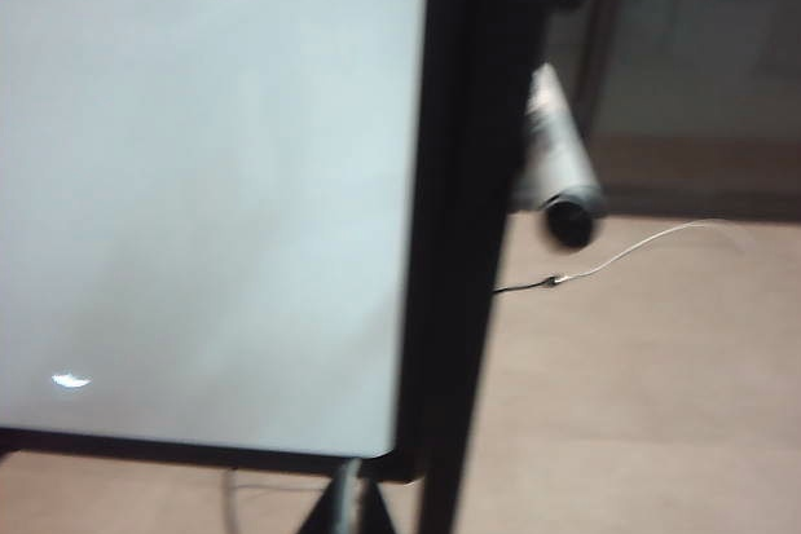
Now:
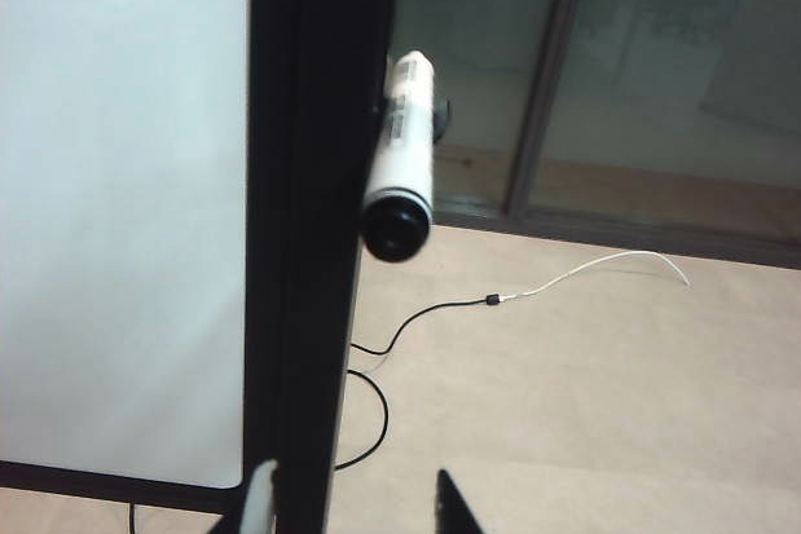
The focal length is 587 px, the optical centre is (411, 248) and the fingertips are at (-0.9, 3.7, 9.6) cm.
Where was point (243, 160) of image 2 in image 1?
[405, 176]
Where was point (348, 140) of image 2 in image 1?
[502, 149]
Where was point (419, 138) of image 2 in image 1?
[573, 142]
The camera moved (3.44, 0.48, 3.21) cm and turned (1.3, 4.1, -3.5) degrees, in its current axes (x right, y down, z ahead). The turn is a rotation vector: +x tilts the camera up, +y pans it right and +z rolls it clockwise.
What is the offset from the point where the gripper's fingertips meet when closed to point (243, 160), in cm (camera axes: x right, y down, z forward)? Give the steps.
Same point in image 1: (405, 176)
Lens distortion: small
With the camera's turn undone = (405, 176) rotated by (-1.3, -4.1, 3.5) degrees = (367, 188)
Shift in x = 367 - 243 = 124 px
Pixels from centre = 367 - 411 = -44 px
Depth = (focal length * move right - pixels from centre * move ahead) / shift = (587 * 3.44 - (-44) * 3.21) / 124 = (2019.28 - (-141.24)) / 124 = 2160.52 / 124 = 17.4 cm
Right of the camera = (x - centre x) * depth / focal length = (243 - 411) * 17.4 / 587 = -5.0 cm
Down from the camera = (y - centre y) * depth / focal length = (160 - 248) * 17.4 / 587 = -2.6 cm
From the fingertips = (right, down, depth) - fingertips = (-5.0, -2.6, 17.4) - (-0.9, 3.7, 9.6) = (-4.1, -6.3, 7.8) cm
Is that point where the fingertips would close? no
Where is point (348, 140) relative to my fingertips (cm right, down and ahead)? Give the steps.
Same point in image 1: (502, 149)
Lens distortion: small
With the camera's turn undone = (502, 149) rotated by (-1.3, -4.1, 3.5) degrees = (465, 168)
Shift in x = 465 - 348 = 117 px
Pixels from centre = 465 - 411 = 54 px
Depth = (focal length * move right - pixels from centre * move ahead) / shift = (587 * 3.44 - 54 * 3.21) / 117 = (2019.28 - 173.34) / 117 = 1845.94 / 117 = 15.8 cm
Right of the camera = (x - centre x) * depth / focal length = (348 - 411) * 15.8 / 587 = -1.7 cm
Down from the camera = (y - centre y) * depth / focal length = (140 - 248) * 15.8 / 587 = -2.9 cm
From the fingertips = (right, down, depth) - fingertips = (-1.7, -2.9, 15.8) - (-0.9, 3.7, 9.6) = (-0.8, -6.6, 6.2) cm
Is that point where the fingertips would close? no
